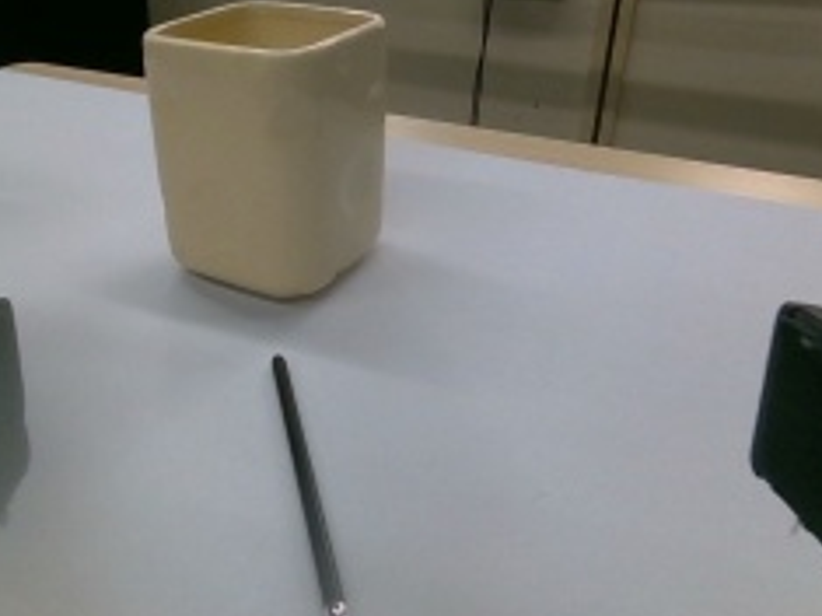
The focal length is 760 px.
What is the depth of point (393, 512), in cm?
23.0
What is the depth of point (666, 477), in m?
0.240
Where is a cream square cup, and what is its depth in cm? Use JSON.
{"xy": [267, 78], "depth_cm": 27.7}
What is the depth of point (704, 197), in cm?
41.8
